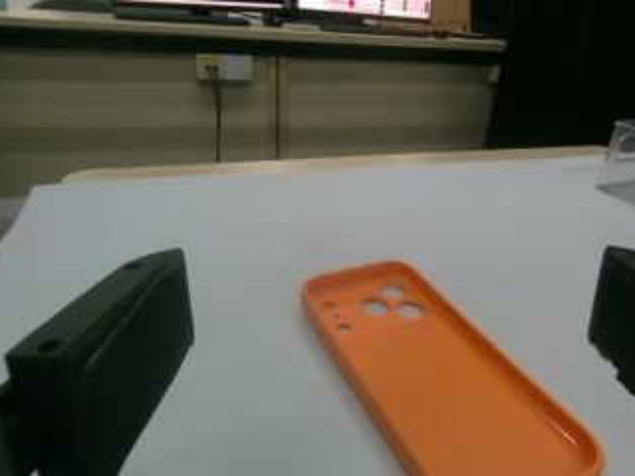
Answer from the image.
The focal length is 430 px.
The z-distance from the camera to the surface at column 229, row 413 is 19 centimetres.
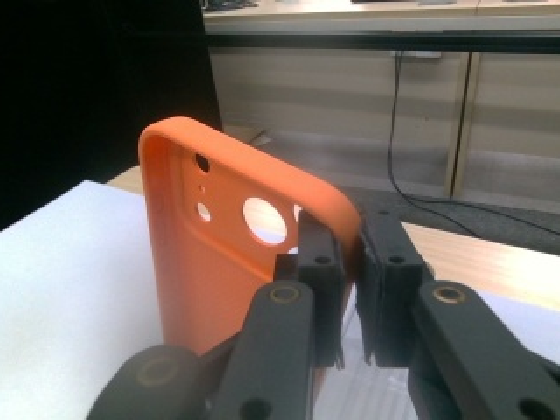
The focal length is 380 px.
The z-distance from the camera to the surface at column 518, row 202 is 152 centimetres.
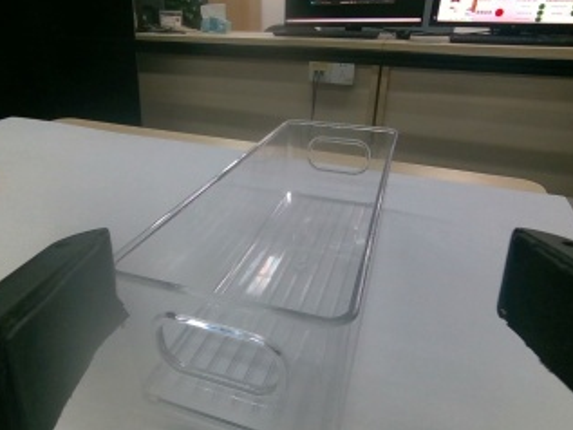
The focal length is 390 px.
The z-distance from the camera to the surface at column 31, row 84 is 137 centimetres.
